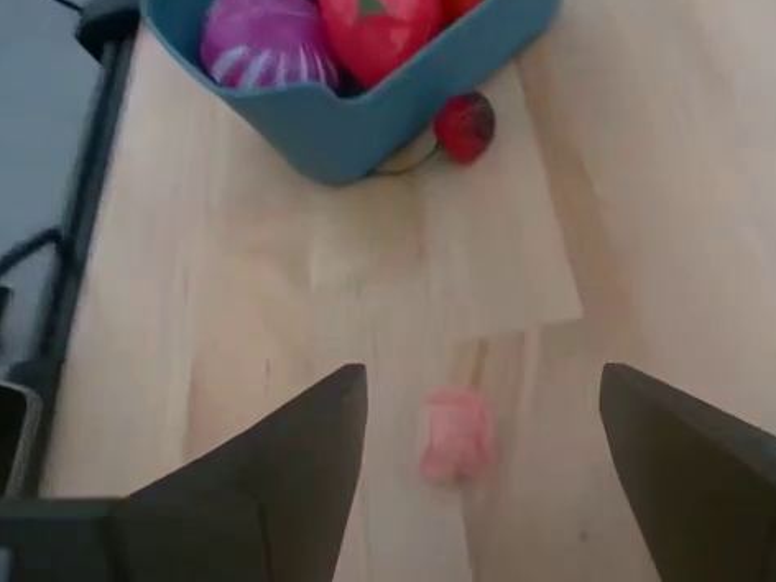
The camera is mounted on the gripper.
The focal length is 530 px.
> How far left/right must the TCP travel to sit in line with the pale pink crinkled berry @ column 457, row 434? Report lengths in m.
0.006 metres to the left.
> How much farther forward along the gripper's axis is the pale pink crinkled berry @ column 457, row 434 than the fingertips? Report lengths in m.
0.026 metres.
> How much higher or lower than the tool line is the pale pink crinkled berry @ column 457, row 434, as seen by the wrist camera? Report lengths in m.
0.032 metres down.
